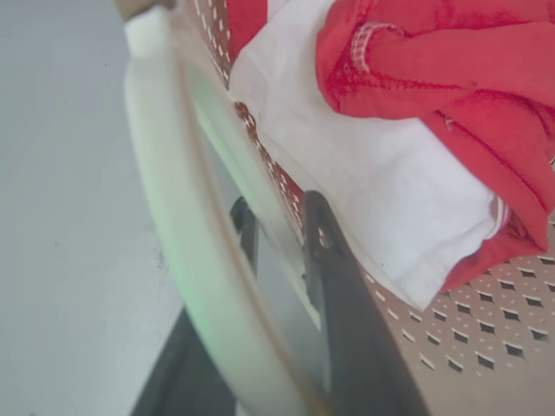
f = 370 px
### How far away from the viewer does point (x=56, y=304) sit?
Approximately 41.3 cm.

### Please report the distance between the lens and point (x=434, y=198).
Approximately 17.0 cm.

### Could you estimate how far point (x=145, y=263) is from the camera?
Approximately 41.1 cm.

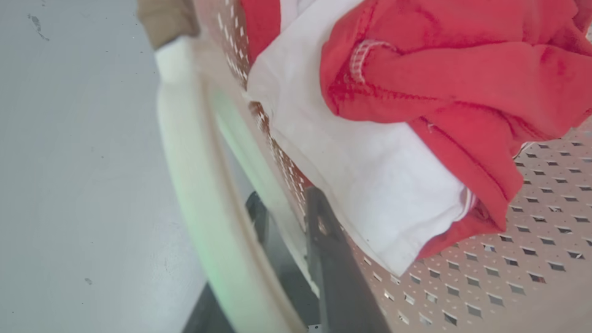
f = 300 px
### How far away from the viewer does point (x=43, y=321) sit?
Approximately 45.9 cm.

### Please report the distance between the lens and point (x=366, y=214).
Approximately 17.2 cm.

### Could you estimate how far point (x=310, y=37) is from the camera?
Approximately 16.4 cm.

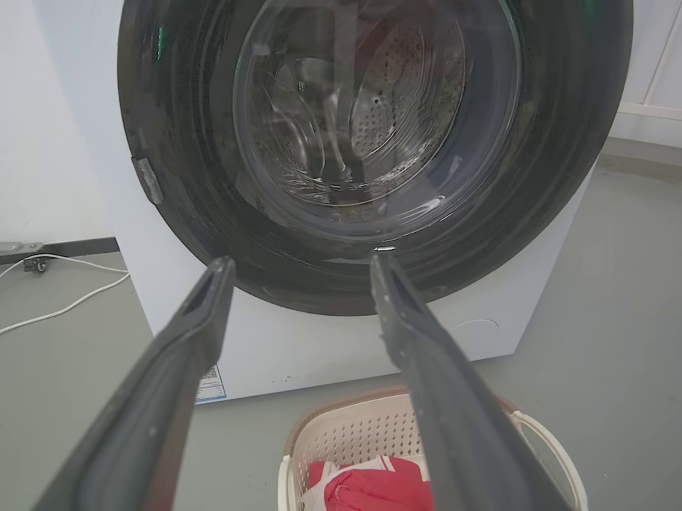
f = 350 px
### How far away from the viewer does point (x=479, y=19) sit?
Approximately 35.2 cm.

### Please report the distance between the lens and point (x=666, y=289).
Approximately 81.9 cm.

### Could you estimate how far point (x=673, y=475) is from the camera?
Approximately 52.0 cm.

